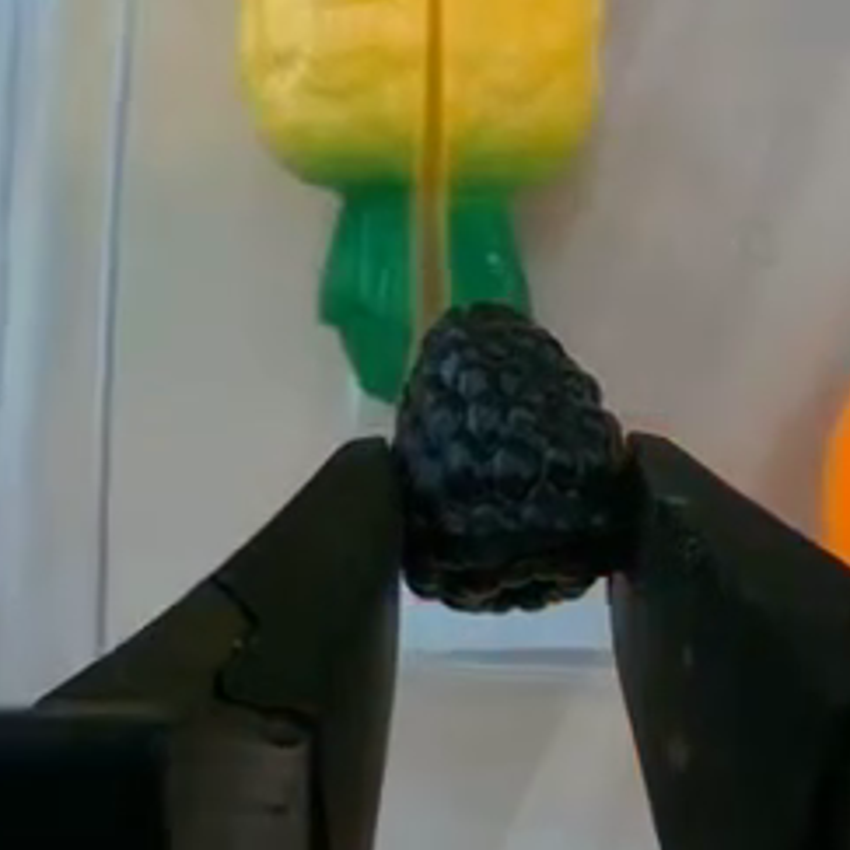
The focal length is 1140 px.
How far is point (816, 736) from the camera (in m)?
0.061
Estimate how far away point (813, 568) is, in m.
0.076
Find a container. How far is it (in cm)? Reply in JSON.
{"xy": [64, 180], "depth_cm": 17.8}
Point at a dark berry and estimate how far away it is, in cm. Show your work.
Position in the image: (505, 466)
Endpoints: (502, 307), (527, 610)
Apparent span = sqrt((527 - 502)^2 + (610 - 307)^2) = 304 px
Real span ≈ 2.7 cm
Distance = focal length * real span / apparent span = 1140 * 2.7 / 304 = 10.1 cm
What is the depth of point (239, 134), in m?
0.176
